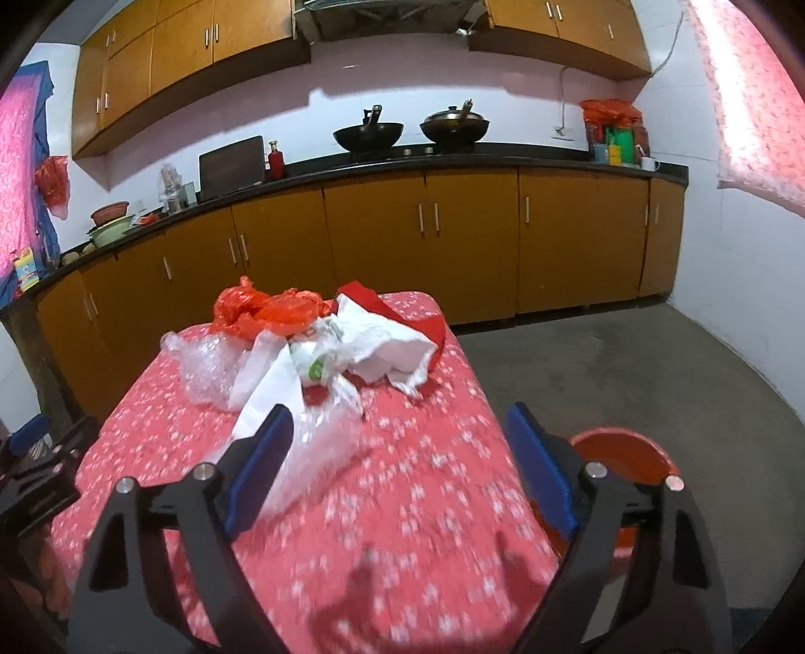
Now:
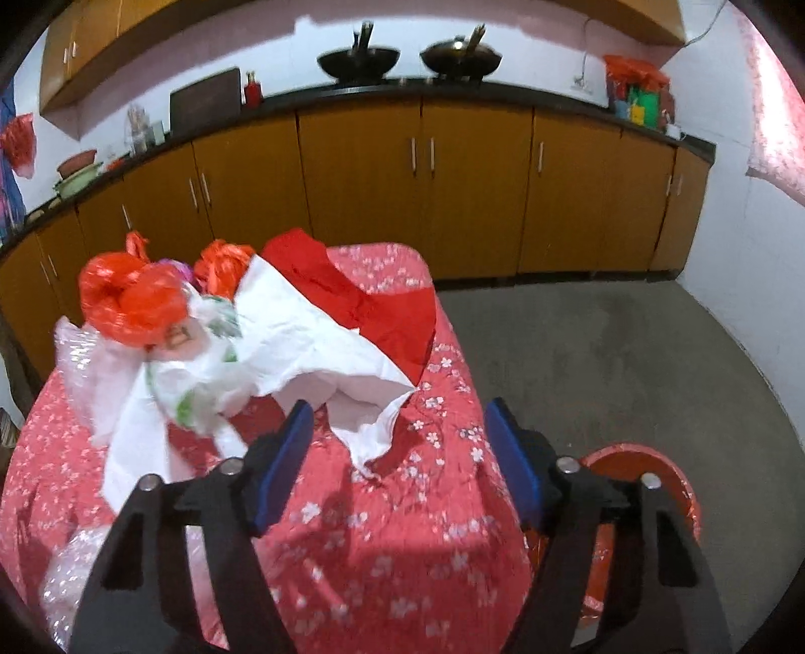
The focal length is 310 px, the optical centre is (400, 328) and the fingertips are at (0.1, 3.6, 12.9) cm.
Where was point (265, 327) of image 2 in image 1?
[359, 326]
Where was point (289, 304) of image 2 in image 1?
[369, 316]
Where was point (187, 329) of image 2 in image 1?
[313, 327]
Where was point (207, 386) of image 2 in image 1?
[334, 351]
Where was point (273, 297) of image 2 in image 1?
[358, 314]
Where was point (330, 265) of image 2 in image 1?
[381, 302]
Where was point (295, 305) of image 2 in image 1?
[372, 316]
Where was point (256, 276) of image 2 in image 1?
[344, 303]
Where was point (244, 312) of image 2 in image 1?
[343, 321]
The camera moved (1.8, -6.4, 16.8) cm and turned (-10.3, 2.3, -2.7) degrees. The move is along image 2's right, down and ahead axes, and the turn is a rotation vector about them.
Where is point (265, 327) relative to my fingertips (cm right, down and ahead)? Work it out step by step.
Same point in image 1: (359, 326)
Lens distortion: too large to triangulate
Estimated depth ~ 16.2 cm
Right of the camera ~ -7.6 cm
Down from the camera ~ -0.1 cm
Offset = (right, down, depth) - fingertips = (-7.6, -0.1, 16.2) - (0.1, 3.6, 12.9) = (-7.7, -3.7, 3.3) cm
Between the fingers? no
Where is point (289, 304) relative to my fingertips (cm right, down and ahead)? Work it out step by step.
Same point in image 1: (369, 316)
Lens distortion: too large to triangulate
Estimated depth ~ 17.3 cm
Right of the camera ~ -6.5 cm
Down from the camera ~ -1.4 cm
Offset = (right, down, depth) - fingertips = (-6.5, -1.4, 17.3) - (0.1, 3.6, 12.9) = (-6.6, -5.0, 4.4) cm
Between the fingers? no
